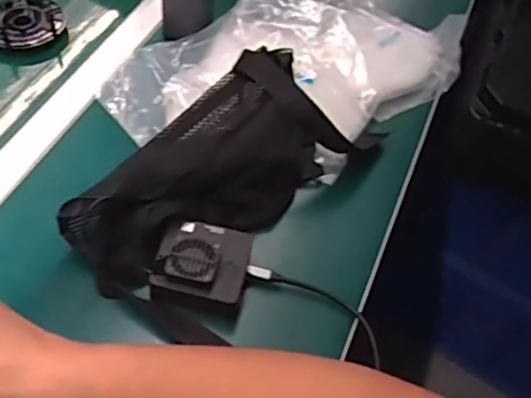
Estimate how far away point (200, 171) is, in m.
0.50
